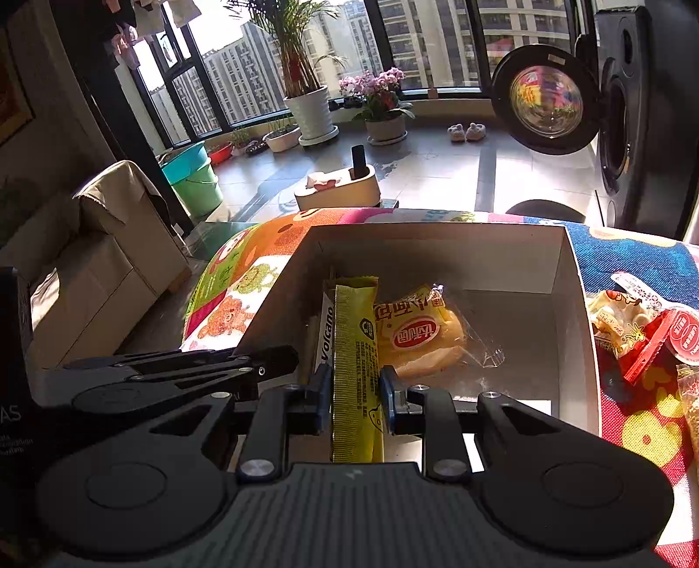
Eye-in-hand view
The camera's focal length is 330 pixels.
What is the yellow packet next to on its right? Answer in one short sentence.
The yellow packet is next to a wrapped bun.
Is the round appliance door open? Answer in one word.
Yes
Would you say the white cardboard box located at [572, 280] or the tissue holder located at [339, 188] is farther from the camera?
The tissue holder.
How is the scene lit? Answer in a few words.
Bright daylight through windows
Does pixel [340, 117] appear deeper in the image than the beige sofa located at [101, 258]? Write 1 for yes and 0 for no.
1
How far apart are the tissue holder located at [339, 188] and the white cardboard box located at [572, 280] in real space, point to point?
Approx. 776 mm.
